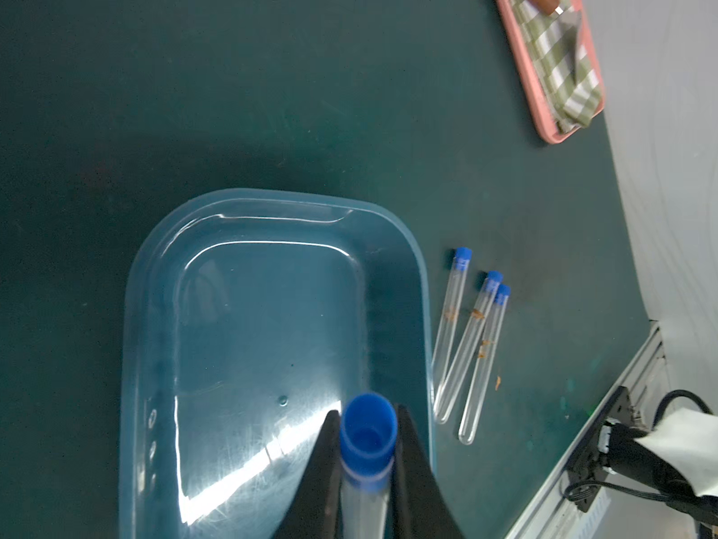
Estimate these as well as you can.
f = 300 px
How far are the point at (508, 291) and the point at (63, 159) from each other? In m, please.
around 0.375 m
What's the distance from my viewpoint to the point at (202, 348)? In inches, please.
around 7.4 in
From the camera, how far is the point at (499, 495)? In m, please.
around 0.332 m
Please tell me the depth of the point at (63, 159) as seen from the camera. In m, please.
around 0.162 m
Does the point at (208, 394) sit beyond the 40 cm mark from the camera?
no
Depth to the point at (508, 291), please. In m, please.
around 0.334 m
